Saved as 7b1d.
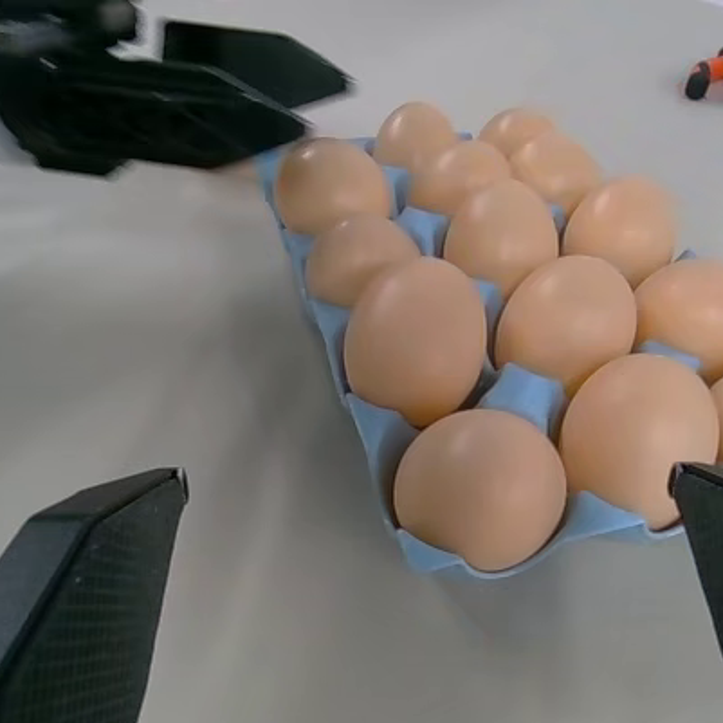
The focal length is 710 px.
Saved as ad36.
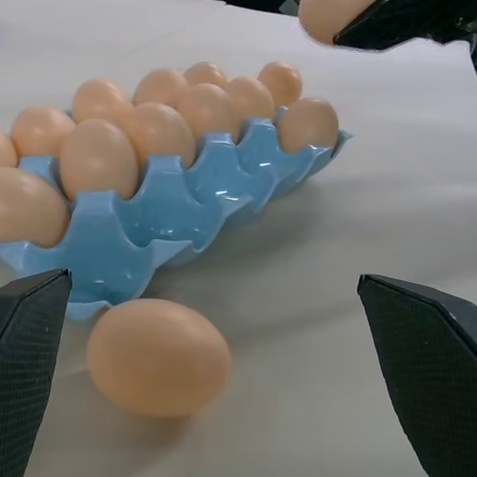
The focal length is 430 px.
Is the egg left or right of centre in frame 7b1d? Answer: right
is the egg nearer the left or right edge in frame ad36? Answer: left
